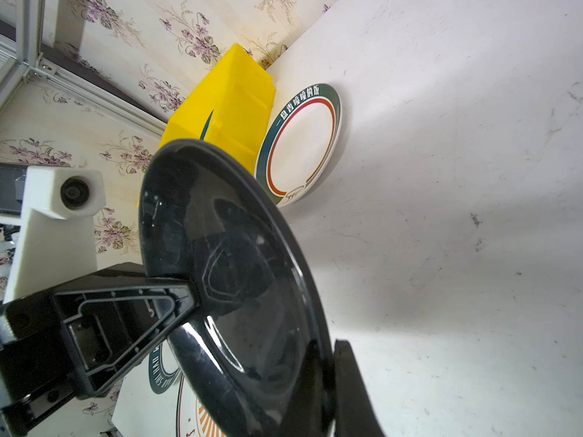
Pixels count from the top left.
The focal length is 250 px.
<question>Is the yellow plastic bin at [224, 113] offset to the left relative to the end effector? Yes or no?</question>
<answer>yes</answer>
<question>Keeping the gripper still, would the top plate at [297, 147] need to go left to be in line with it? Yes or no?</question>
<answer>no</answer>
<question>Would 60 cm of travel straight ahead put the fingertips further forward than the top plate at [297, 147]? Yes or no?</question>
<answer>yes</answer>
<question>Moving the gripper 90 cm ahead, are its fingertips left short of the yellow plastic bin at [224, 113]? Yes or no?</question>
<answer>no</answer>
